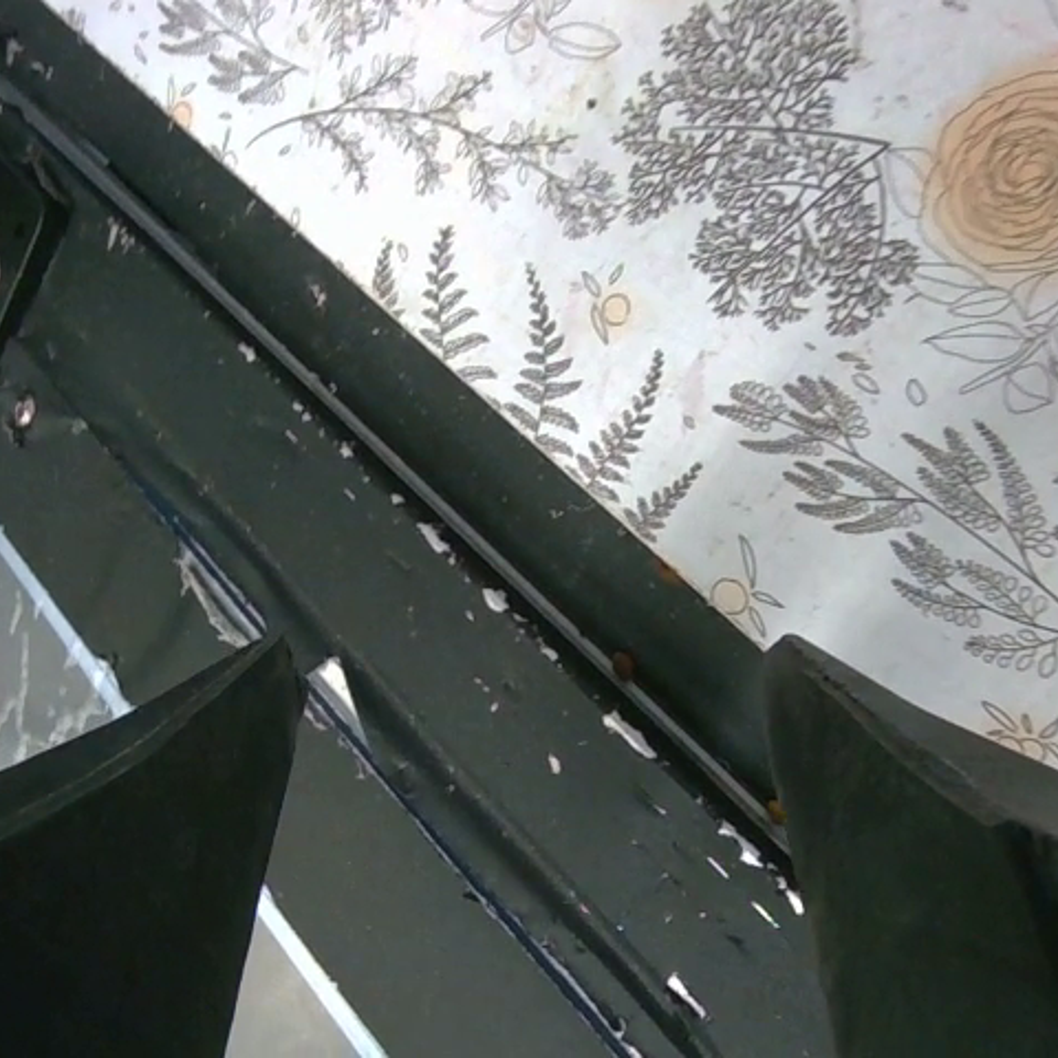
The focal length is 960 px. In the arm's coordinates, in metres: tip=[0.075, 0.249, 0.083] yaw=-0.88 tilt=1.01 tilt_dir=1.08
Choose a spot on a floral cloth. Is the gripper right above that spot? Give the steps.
Floral cloth: pixel (946, 287)
Spot straight below the gripper: (716, 625)
Offset right in the image ≈ 0.052 m
Offset up in the image ≈ 0.070 m
Image right, in the arm's axes = (cos(yaw), sin(yaw)) = (cos(-0.88), sin(-0.88)) = (0.637, -0.771)
Image up, in the arm's axes = (-sin(yaw), cos(yaw)) = (0.771, 0.637)
Move = offset right × image right + offset up × image up = 0.052 × (0.637, -0.771) + 0.070 × (0.771, 0.637) = (0.087, 0.004) m
Target = tip + move = (0.075, 0.249) + (0.087, 0.004) = (0.162, 0.253) m
Length of the move = √(0.087² + 0.004²) = 0.087 m
Lined up (within 0.02 m)? 0.087 ≥ 0.02, so no
